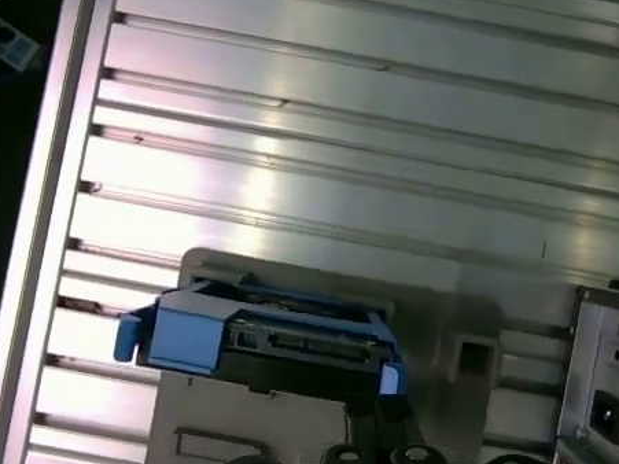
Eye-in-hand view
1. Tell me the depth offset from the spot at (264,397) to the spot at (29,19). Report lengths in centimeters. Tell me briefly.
The spot at (29,19) is farther by 85.7 centimetres.
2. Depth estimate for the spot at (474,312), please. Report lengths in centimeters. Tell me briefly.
I'd say 36.6 centimetres.
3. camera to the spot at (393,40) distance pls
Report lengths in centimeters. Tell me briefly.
Close to 37.2 centimetres.
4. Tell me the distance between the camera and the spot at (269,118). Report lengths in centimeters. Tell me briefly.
The depth is 37.6 centimetres.
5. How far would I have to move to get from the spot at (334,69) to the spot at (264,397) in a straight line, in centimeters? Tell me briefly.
About 22.6 centimetres apart.
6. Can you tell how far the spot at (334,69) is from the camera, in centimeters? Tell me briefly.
Roughly 37.4 centimetres from the viewpoint.
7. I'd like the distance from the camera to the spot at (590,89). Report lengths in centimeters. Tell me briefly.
It's about 36.6 centimetres away.
